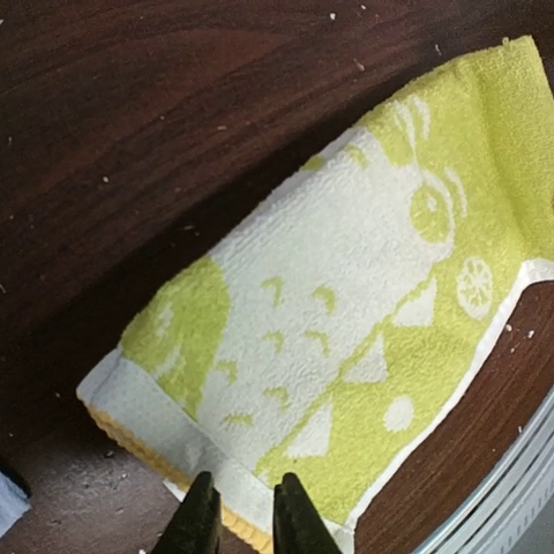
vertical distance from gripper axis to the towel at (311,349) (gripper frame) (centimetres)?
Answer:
Up by 1.8 centimetres
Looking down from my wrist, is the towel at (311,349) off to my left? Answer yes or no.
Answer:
No
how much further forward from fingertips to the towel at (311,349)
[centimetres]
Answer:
4.1 centimetres
